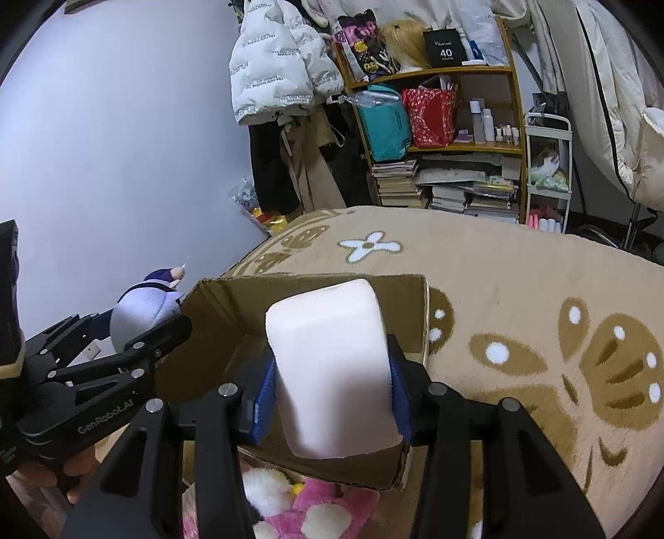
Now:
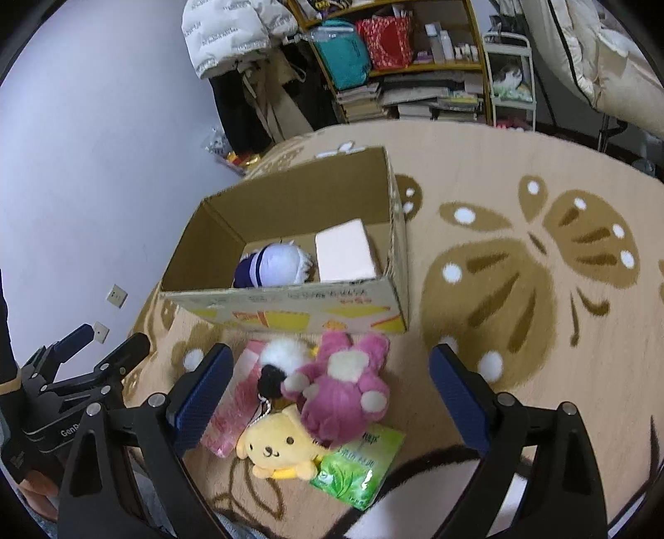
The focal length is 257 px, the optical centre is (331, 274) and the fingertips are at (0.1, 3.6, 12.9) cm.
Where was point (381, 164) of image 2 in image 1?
[417, 297]
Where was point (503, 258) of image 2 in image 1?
[531, 410]
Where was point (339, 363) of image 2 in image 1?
[316, 522]
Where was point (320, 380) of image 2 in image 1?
[291, 536]
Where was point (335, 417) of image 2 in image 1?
out of view
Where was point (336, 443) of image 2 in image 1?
out of view
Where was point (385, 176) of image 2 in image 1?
[421, 313]
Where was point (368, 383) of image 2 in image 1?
out of view
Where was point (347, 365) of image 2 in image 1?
[325, 527]
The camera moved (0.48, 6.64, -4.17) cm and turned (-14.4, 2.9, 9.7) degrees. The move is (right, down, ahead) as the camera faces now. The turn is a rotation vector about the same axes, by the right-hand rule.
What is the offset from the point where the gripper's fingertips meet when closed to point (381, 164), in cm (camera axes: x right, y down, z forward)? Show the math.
In image 1: (417, 297)
Lens distortion: too large to triangulate
Depth ~ 23.0 cm
Right of the camera ~ 4.8 cm
Down from the camera ~ -10.7 cm
From the fingertips = (right, down, depth) - fingertips = (4.8, -10.7, 23.0) - (0.1, 3.6, 12.9) = (4.7, -14.3, 10.1) cm
Would closing now pinch that exact spot? no
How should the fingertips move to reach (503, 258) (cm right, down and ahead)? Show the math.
In image 1: (531, 410)
Lens distortion: too large to triangulate
Depth ~ 22.9 cm
Right of the camera ~ 18.3 cm
Down from the camera ~ -1.8 cm
From the fingertips = (right, down, depth) - fingertips = (18.3, -1.8, 22.9) - (0.1, 3.6, 12.9) = (18.2, -5.4, 10.0) cm
Would closing now pinch that exact spot? no
